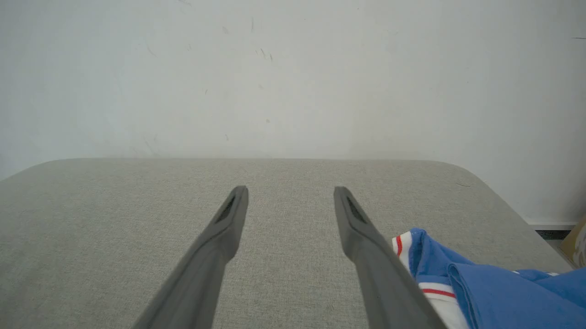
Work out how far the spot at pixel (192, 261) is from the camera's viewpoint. Approx. 0.067 meters
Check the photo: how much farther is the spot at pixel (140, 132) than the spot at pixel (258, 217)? Approx. 0.362 meters
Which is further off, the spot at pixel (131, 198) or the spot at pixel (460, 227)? The spot at pixel (131, 198)
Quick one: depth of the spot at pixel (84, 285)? Approx. 0.238 meters
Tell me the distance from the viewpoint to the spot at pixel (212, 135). Approx. 0.654 meters
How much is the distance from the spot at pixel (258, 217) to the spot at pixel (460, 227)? Approx. 0.273 meters
